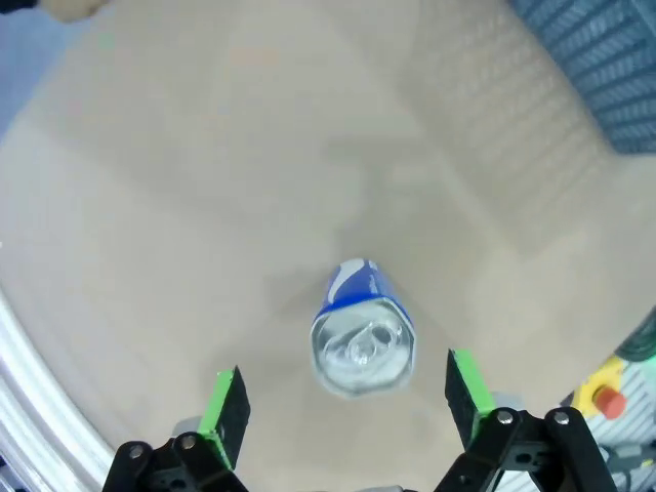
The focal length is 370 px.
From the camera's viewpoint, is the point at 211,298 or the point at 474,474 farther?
the point at 211,298

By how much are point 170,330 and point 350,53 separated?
0.28 metres

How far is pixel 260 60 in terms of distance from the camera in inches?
10.53

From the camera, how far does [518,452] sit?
89 millimetres

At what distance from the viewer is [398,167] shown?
280 millimetres

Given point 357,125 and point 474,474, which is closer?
point 474,474

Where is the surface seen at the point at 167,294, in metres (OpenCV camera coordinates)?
(-0.147, 0.027, 0.303)

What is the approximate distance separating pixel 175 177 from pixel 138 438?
27.4 cm

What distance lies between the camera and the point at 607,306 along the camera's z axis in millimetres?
291

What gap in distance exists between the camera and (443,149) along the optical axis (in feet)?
0.91

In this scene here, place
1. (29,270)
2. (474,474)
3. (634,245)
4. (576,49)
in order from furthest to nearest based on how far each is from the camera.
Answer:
(29,270) → (634,245) → (576,49) → (474,474)

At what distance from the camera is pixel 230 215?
0.29 metres

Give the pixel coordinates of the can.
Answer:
(361,332)

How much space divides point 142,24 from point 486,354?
437 millimetres

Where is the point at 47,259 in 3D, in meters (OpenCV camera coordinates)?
(-0.297, -0.005, 0.303)

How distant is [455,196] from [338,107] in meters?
0.12

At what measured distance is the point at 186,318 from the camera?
0.31m

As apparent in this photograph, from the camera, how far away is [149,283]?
0.991ft
